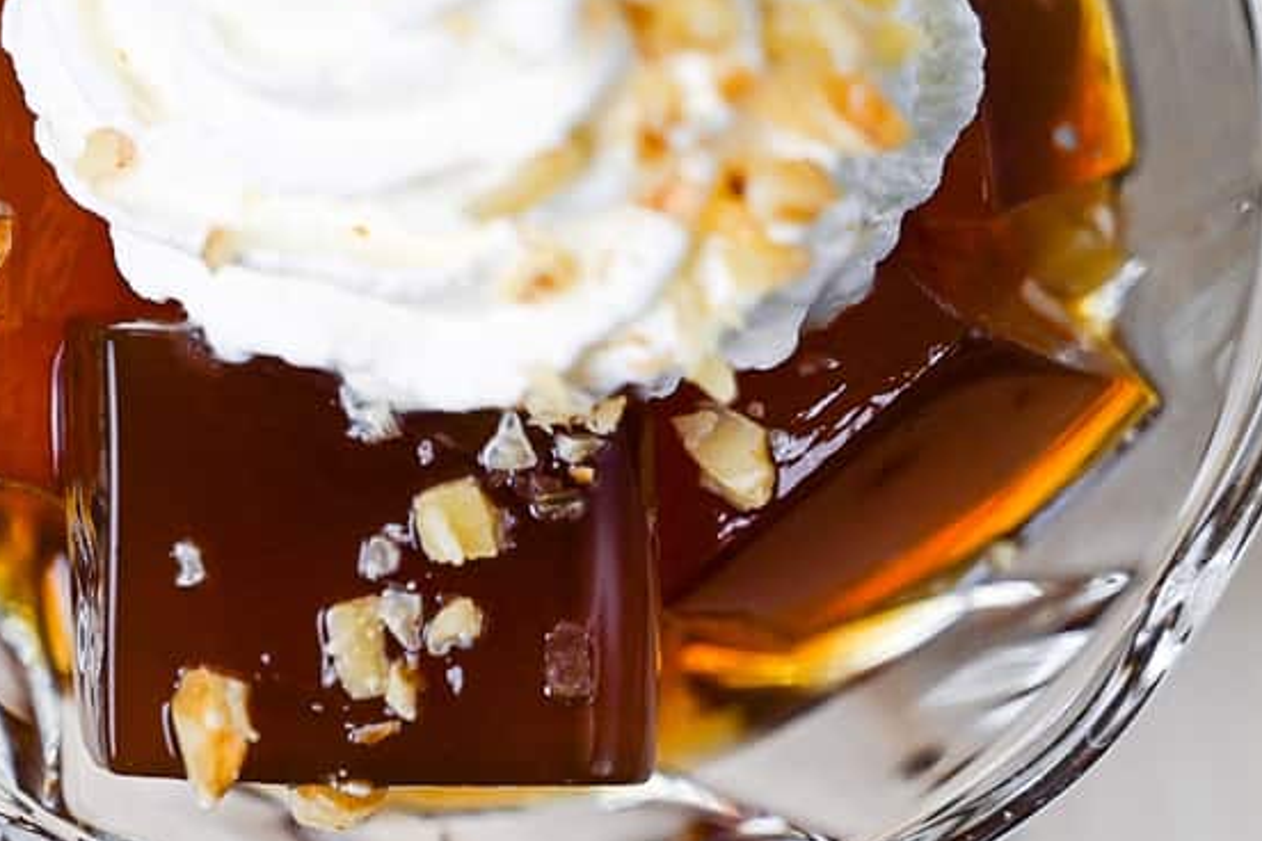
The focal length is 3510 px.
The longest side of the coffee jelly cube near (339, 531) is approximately 1.4 inches.
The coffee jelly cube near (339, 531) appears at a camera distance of 8.0 inches.
